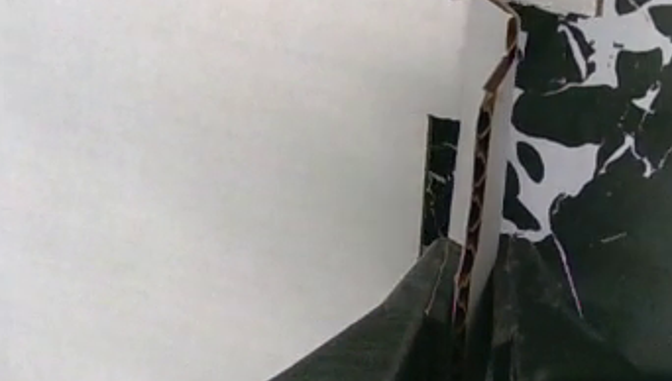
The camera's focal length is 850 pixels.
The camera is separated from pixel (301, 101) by 7.1 in.
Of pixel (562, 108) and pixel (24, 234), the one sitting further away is pixel (24, 234).
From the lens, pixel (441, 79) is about 6.4 in away.
